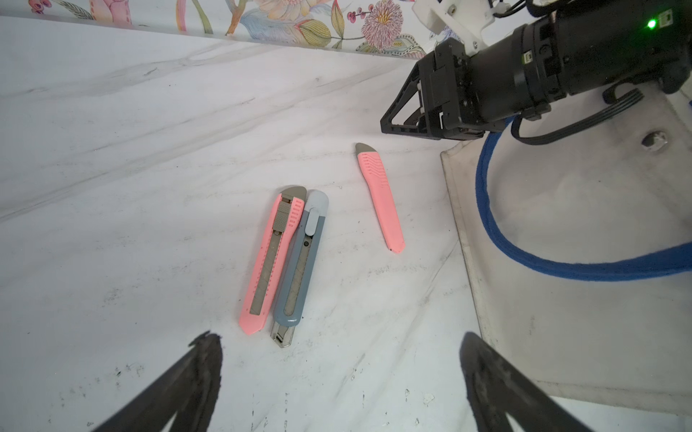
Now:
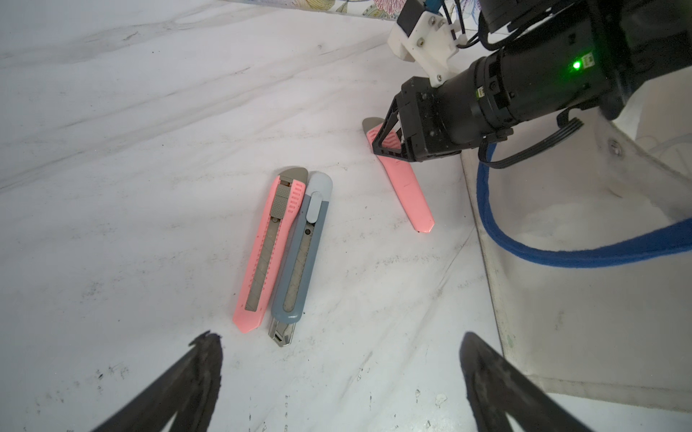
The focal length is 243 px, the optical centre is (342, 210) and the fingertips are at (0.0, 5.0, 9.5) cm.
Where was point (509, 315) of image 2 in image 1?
[491, 320]
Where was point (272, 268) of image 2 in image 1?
[274, 276]
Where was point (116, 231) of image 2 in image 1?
[135, 243]
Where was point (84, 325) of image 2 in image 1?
[105, 327]
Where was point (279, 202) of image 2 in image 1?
[280, 217]
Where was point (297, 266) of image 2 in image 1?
[296, 274]
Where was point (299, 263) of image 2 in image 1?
[298, 272]
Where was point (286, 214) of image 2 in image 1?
[287, 228]
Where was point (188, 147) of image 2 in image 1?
[199, 169]
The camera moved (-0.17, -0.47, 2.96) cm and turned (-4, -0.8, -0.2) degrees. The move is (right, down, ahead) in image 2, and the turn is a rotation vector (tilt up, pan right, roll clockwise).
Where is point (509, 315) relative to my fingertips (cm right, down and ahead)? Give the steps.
Same point in image 1: (491, 320)
Lens distortion: small
With the camera's turn undone = (491, 320) rotated by (4, 0.8, 0.2) degrees = (491, 301)
Parallax in x = 491 - 509 = -18 px
Pixels from centre = 491 - 342 = 149 px
Depth = (focal length * move right - pixels from centre * move ahead) / parallax = (243 * (-0.17) - 149 * 2.96) / (-18) = (-41.31 - 441.04) / (-18) = -482.35 / (-18) = 26.8 cm
Right of the camera ~ 18.5 cm
Down from the camera ~ 10.8 cm
From the fingertips = (right, down, depth) - fingertips = (18.5, 10.8, 26.8) - (0.0, 5.0, 9.5) = (18.5, 5.8, 17.3) cm
Between the fingers? no
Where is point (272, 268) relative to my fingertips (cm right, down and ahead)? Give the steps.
Same point in image 1: (274, 276)
Lens distortion: small, but non-square pixels can throw off triangulation
Estimated depth ~ 22.3 cm
Right of the camera ~ -6.5 cm
Down from the camera ~ 4.9 cm
From the fingertips = (right, down, depth) - fingertips = (-6.5, 4.9, 22.3) - (0.0, 5.0, 9.5) = (-6.5, -0.1, 12.8) cm
Between the fingers? no
